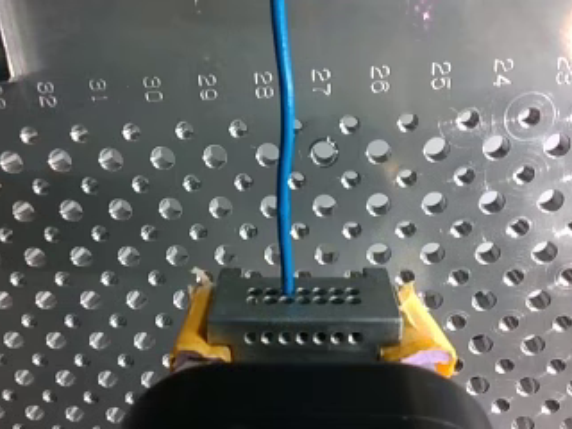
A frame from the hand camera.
(1) Distance between the perforated table seen at (74, 222) and point (56, 294) please
Solution: 36mm
(2) Distance between point (503, 235) and point (562, 165) please
Solution: 31mm
(3) Distance between point (251, 304) and point (231, 218) please
Solution: 95mm
(4) Distance between point (395, 238) and point (270, 322) please
Solution: 103mm
(5) Out of point (56, 294) and point (503, 235), which is closer in?
Solution: point (503, 235)
